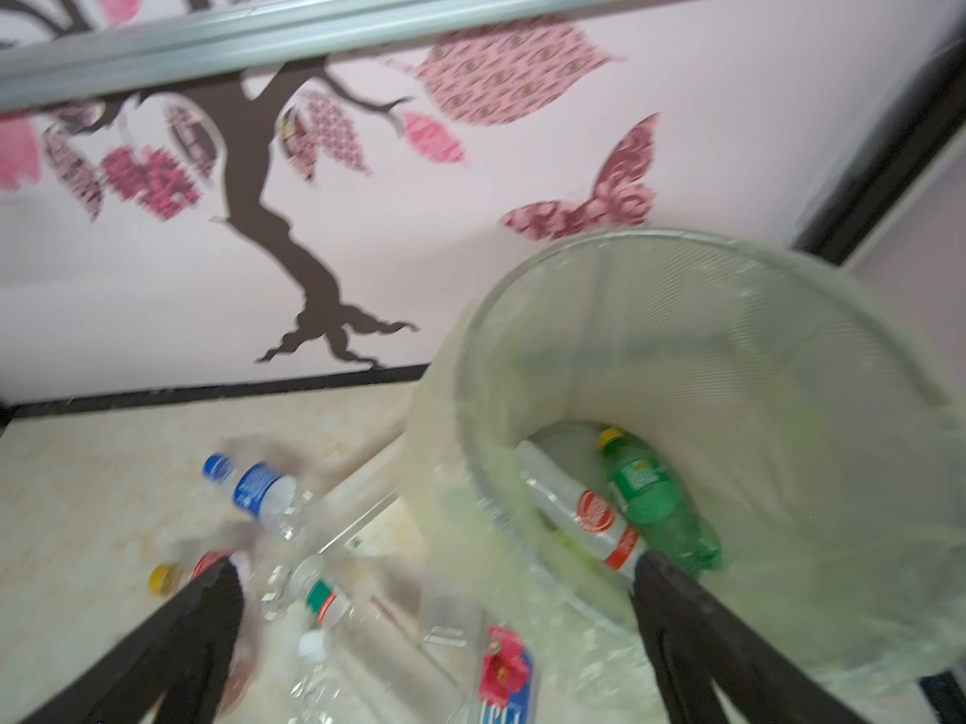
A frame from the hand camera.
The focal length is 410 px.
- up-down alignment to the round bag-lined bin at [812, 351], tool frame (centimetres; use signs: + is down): 4.0
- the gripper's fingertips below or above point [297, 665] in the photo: above
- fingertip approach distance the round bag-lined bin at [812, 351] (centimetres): 17.7
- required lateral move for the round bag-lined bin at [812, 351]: right
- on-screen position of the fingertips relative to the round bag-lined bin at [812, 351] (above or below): below
